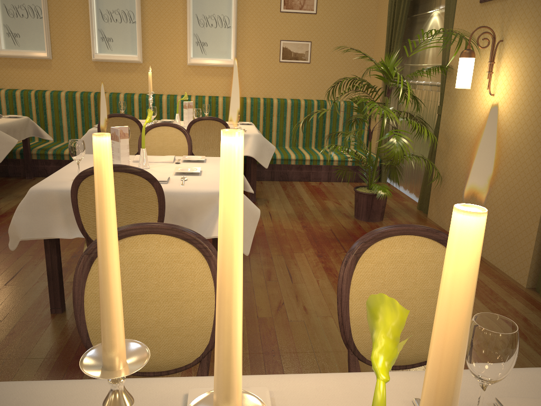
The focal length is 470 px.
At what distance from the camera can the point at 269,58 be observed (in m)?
6.54

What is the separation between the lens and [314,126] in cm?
667

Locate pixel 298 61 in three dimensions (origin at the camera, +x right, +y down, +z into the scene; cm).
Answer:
(40, -199, 658)

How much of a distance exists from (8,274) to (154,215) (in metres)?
1.55

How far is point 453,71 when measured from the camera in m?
4.36

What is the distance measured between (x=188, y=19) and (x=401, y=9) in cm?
272

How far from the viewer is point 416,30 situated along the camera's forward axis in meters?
5.78

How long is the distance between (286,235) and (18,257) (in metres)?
2.12

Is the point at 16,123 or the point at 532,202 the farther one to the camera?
the point at 16,123

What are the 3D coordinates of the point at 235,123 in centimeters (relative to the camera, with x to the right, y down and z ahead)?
(-2, -5, 32)

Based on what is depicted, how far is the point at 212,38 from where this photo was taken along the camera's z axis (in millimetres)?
6458

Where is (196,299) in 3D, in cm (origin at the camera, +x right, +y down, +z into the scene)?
(-22, 28, 137)

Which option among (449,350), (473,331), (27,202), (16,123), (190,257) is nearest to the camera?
(449,350)

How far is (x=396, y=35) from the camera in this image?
5839 mm

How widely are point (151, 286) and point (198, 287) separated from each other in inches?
5.3

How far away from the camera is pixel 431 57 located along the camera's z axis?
17.5 feet

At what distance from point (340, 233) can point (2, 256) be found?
8.98ft

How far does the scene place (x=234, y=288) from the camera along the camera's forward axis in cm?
35

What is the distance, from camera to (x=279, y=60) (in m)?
6.56

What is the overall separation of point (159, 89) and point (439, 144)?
3.85 metres

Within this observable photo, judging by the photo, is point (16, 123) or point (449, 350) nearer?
point (449, 350)

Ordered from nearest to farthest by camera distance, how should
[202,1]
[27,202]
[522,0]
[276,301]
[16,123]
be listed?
[27,202] < [276,301] < [522,0] < [16,123] < [202,1]
